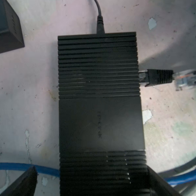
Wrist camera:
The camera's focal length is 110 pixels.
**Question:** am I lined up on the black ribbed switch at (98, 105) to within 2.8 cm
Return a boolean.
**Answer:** False

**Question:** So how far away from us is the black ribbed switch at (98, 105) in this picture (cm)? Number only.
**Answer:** 8.7

